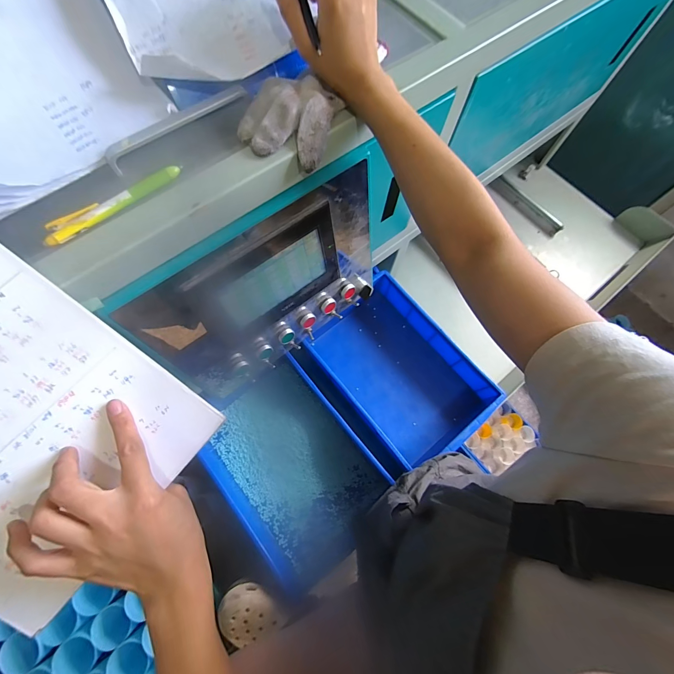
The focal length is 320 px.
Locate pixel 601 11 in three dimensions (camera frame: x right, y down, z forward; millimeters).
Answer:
(429, -528, 519)

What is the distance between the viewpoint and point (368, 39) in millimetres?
315

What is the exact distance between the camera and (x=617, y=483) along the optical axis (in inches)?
7.13

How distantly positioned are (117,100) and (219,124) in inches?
3.85

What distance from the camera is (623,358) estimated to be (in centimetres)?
20.3

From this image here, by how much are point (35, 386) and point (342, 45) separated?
406mm

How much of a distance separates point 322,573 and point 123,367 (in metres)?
0.62

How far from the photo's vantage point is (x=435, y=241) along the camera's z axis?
0.35 m

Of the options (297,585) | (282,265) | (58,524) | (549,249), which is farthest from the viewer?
(549,249)

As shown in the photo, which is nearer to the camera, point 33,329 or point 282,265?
point 33,329

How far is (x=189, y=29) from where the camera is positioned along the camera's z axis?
0.32 meters

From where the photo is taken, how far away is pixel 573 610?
18.1cm

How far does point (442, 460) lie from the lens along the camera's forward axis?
54.0 centimetres

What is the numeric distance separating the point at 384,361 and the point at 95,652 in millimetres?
748

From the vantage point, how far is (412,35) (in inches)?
16.49

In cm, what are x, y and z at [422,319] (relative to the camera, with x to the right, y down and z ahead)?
(20.1, -4.1, 75.2)

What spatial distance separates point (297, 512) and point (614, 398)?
26.08 inches

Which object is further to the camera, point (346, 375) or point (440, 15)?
point (346, 375)

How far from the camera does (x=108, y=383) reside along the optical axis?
0.28m

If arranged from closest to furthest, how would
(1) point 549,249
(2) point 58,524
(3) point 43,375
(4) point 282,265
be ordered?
1. (2) point 58,524
2. (3) point 43,375
3. (4) point 282,265
4. (1) point 549,249

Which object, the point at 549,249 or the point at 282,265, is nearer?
the point at 282,265

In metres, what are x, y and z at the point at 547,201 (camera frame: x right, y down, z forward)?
(0.671, -0.433, 1.021)

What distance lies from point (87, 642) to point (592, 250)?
4.891 ft
